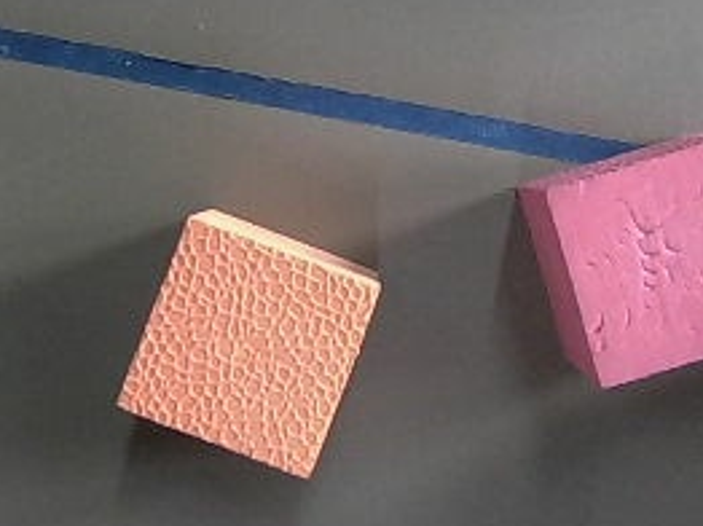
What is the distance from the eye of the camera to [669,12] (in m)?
0.414

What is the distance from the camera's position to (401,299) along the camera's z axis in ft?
1.380

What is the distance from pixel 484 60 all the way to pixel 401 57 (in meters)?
0.028

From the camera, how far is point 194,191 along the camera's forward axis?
418 mm

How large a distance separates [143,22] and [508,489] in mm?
200

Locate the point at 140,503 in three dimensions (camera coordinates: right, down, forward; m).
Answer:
(-0.071, 0.080, 0.425)

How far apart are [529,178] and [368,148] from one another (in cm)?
5.5

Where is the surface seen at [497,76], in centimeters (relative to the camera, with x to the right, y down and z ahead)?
(4.9, -6.3, 41.5)

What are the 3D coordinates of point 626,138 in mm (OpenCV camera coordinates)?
(93, -42, 417)

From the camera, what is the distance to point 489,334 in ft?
1.383

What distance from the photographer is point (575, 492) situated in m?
0.426

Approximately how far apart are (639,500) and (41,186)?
0.748 feet

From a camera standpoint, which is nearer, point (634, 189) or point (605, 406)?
point (634, 189)

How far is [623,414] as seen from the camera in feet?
1.390

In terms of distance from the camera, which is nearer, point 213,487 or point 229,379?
point 229,379

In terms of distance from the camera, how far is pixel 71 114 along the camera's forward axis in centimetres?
41.6

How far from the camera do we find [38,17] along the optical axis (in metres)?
0.413

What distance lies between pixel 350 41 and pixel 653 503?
187mm

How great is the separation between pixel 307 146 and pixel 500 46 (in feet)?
0.241

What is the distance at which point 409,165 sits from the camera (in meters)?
0.417
